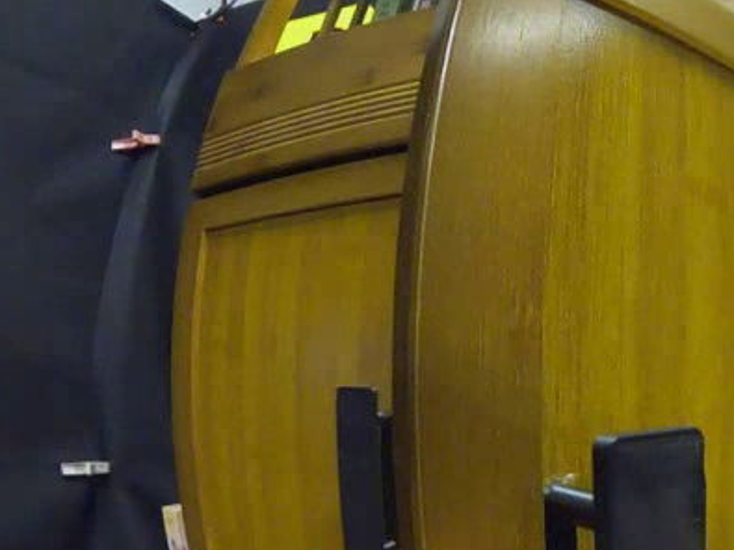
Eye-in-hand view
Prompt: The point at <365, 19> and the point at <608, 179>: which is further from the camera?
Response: The point at <365, 19>.

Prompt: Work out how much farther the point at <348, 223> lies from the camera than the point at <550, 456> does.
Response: 31.2 centimeters.

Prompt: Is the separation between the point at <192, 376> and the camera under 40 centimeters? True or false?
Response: False.

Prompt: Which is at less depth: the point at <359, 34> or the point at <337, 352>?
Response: The point at <337, 352>.

